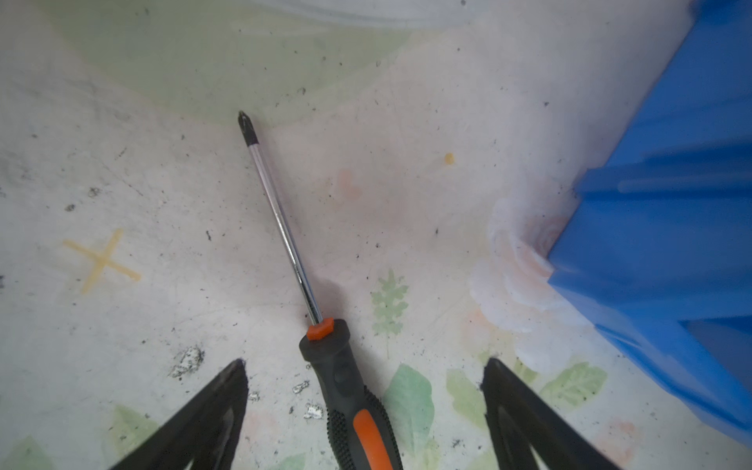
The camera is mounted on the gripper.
Estimate how far the screwdriver @ (349, 391) sits to the left or right of the gripper tips. I need it in centimetres.
0.8 centimetres left.
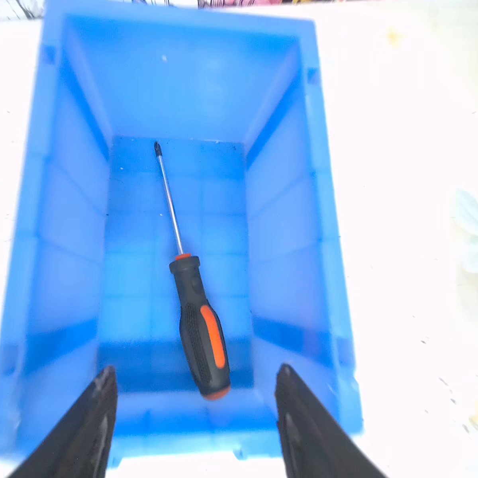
Estimate how far the screwdriver @ (199, 326) sits to the left or right of the gripper tips. I need it in centimetres.
0.2 centimetres right.
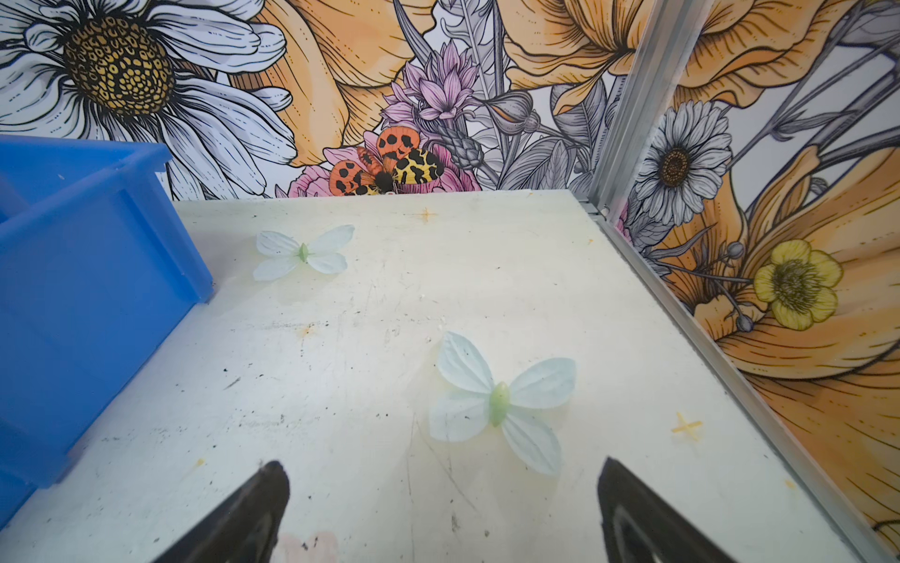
Estimate how far the bin @ (88, 272) sits to the left or right of the gripper tips. I need it in centimetres.
21.1 centimetres left.
